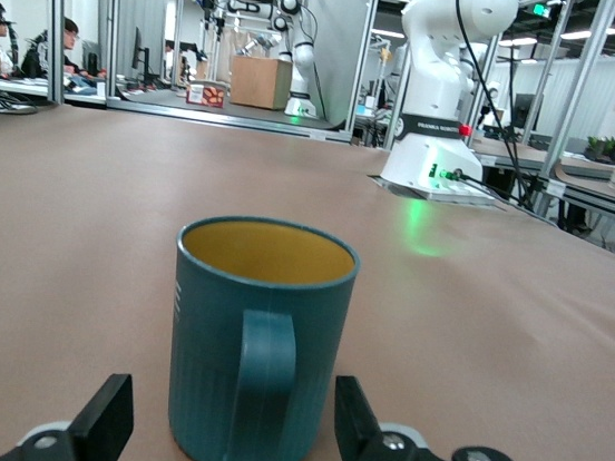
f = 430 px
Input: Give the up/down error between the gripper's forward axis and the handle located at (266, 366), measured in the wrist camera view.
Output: Up 1.8 centimetres.
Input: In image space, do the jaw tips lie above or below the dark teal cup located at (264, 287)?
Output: Below.
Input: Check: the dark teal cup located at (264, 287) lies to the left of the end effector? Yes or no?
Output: No.
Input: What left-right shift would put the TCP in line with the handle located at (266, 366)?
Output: Right 1.2 centimetres.
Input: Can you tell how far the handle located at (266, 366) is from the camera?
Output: 14.1 centimetres.
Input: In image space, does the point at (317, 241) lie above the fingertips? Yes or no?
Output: Yes.
